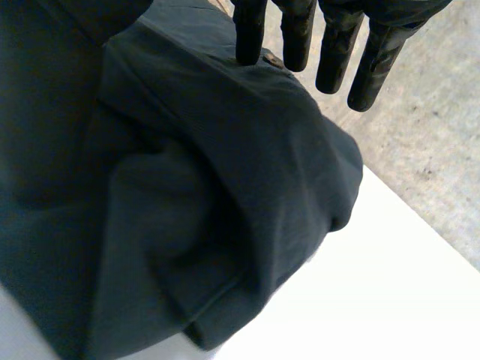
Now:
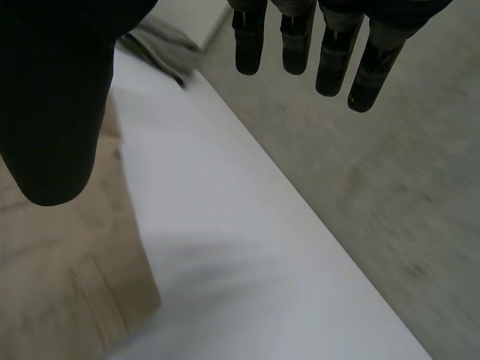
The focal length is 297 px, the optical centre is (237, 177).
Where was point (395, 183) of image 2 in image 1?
[408, 104]
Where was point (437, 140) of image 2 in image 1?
[443, 64]
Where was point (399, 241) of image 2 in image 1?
[412, 151]
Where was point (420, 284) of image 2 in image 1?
[430, 183]
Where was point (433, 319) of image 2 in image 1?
[441, 208]
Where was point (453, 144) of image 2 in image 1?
[457, 65]
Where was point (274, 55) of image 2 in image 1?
out of view
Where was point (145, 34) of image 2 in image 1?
out of view
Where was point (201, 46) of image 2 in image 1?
out of view
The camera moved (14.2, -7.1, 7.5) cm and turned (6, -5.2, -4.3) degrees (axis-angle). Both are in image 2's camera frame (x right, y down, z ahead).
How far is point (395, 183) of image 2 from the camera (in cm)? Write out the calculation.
Match in image 1: (408, 104)
Lens distortion: small
Corrected for the turn = (408, 104) rotated by (-6, 5.2, 4.3) degrees = (446, 147)
Shift in x = 446 - 395 = 51 px
Pixels from centre = 446 - 237 = 209 px
Depth = (focal length * move right - pixels from centre * move ahead) / shift = (297 * 14.2 - 209 * 7.5) / 51 = (4217.4 - 1567.5) / 51 = 2649.9 / 51 = 52.0 cm
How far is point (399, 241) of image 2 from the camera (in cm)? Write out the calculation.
Match in image 1: (412, 151)
Lens distortion: small
Corrected for the turn = (412, 151) rotated by (-6, 5.2, 4.3) degrees = (451, 197)
Shift in x = 451 - 399 = 52 px
Pixels from centre = 451 - 237 = 214 px
Depth = (focal length * move right - pixels from centre * move ahead) / shift = (297 * 14.2 - 214 * 7.5) / 52 = (4217.4 - 1605) / 52 = 2612.4 / 52 = 50.2 cm
